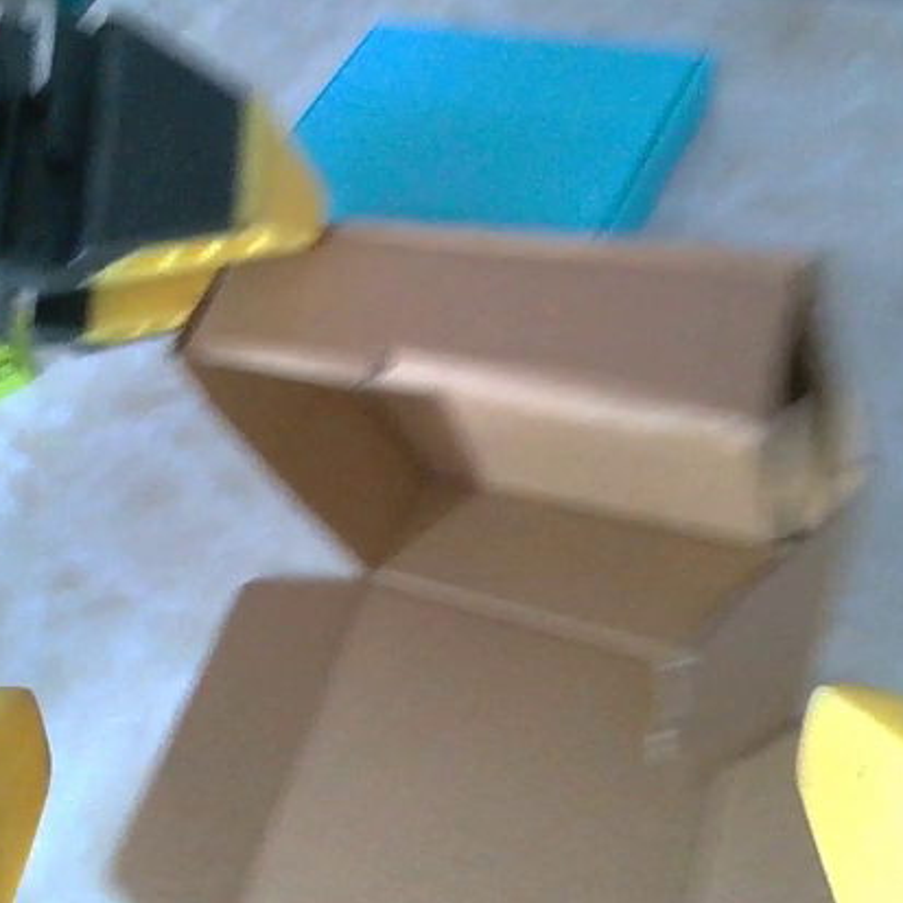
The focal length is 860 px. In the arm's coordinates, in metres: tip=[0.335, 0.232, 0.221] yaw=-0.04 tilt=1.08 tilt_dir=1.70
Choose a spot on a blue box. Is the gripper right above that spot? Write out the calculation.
Blue box: pixel (442, 125)
Going straight down, the gripper lands at: (632, 901)
Offset right in the image: about -0.042 m
Offset up in the image: about 0.340 m
Image right, in the arm's axes = (cos(yaw), sin(yaw)) = (cos(-0.04), sin(-0.04)) = (0.999, -0.040)
Image up, in the arm's axes = (-sin(yaw), cos(yaw)) = (0.040, 0.999)
Move = offset right * image right + offset up * image up = -0.042 * (0.999, -0.040) + 0.340 * (0.040, 0.999) = (-0.028, 0.341) m
Target = tip + move = (0.335, 0.232) + (-0.028, 0.341) = (0.307, 0.573) m
Distance to move = sqrt((-0.028)^2 + 0.341^2) = 0.342 m
Lined up (within 0.02 m)? 0.342 >= 0.02, so no
